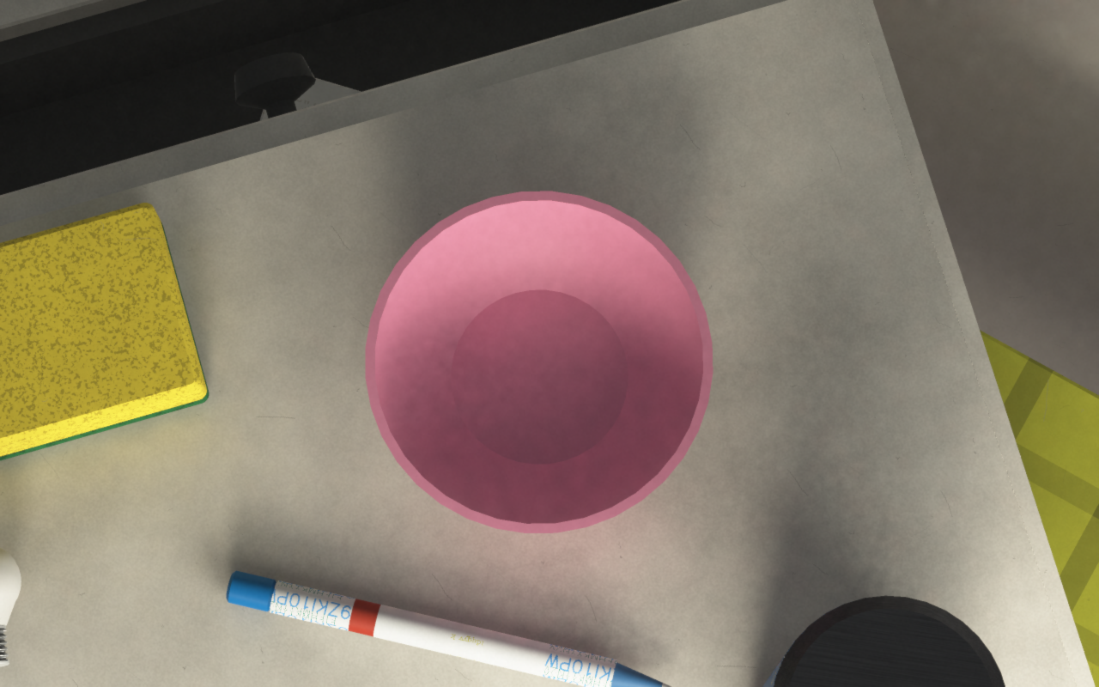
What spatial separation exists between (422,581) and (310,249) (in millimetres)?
112

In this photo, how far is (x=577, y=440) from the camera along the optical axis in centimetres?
105.9

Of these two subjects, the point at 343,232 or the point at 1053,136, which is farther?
the point at 1053,136

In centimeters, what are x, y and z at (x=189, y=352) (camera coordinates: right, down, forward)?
(-11.1, 0.3, 104.2)

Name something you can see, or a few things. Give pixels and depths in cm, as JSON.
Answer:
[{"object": "bowl", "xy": [538, 361], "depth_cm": 106.3}]

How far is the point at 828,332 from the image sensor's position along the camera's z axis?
3.507 feet

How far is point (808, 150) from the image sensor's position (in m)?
1.080

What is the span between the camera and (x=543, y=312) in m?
1.066

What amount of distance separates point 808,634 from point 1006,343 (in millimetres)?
1351

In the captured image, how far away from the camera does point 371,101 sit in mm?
1091

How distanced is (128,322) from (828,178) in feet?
0.744

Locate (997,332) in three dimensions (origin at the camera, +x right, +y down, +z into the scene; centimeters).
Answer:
(29.8, -0.7, 224.8)

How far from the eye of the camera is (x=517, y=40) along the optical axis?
126.8cm

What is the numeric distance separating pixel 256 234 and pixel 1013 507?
0.255 meters

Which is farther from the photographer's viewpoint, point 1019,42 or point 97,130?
point 1019,42

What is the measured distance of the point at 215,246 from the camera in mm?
1074

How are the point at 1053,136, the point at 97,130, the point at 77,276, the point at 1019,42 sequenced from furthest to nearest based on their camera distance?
the point at 1053,136, the point at 1019,42, the point at 97,130, the point at 77,276

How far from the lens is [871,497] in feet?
3.475
